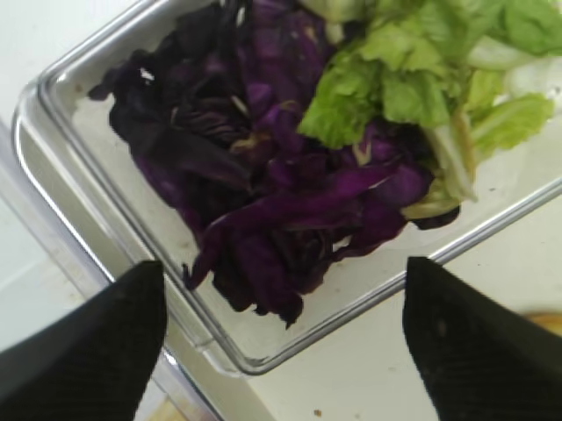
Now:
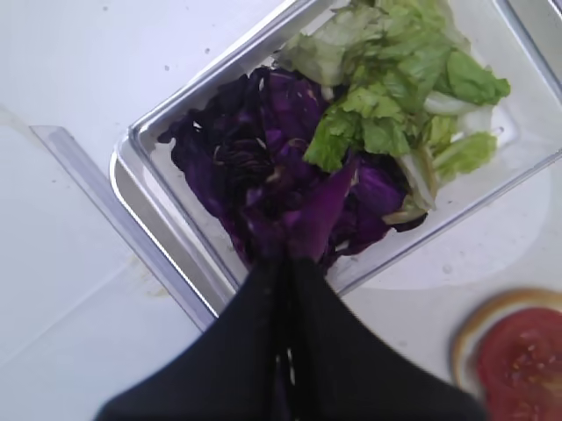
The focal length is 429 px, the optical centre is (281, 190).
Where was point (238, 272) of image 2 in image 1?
hidden
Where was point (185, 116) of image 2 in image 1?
[128, 61]
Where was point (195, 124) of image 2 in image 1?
[144, 73]
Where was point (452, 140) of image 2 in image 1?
[495, 104]
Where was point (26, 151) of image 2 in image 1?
out of view
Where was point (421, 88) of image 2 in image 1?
[473, 27]
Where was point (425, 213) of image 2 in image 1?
[459, 205]
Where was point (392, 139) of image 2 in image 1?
[425, 102]
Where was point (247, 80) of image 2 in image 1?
[220, 9]
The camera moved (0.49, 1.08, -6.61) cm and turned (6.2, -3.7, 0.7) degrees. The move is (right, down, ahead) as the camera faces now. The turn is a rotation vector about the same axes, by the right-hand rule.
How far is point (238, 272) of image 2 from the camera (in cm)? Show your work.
In image 1: hidden, so can't triangulate
Estimated depth ≈ 27.2 cm
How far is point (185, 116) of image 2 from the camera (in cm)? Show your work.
In image 1: (128, 61)
Lens distortion: small
With the camera's turn undone = (128, 61) rotated by (-6.2, 3.7, -0.7) degrees = (161, 114)
Parallax in x = 161 − 185 = -24 px
Pixels from centre = 161 − 281 = -120 px
Depth = (focal length × move right − pixels from centre × move ahead) / parallax = (429 × 0.49 − (-120) × (-6.61)) / (-24) = (210.21 − 793.2) / (-24) = -582.99 / (-24) = 24.3 cm
